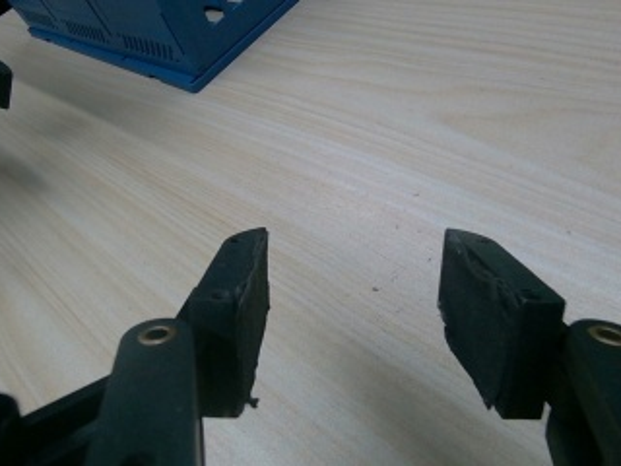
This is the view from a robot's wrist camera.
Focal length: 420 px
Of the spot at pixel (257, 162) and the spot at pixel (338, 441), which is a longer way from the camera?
That would be the spot at pixel (257, 162).
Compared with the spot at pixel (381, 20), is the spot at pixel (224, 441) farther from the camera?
no
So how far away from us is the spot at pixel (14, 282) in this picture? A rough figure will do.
Roughly 20 cm.
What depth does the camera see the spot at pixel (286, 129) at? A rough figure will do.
I'd estimate 21 cm.
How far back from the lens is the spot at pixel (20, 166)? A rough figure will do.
Roughly 26 cm from the viewpoint.
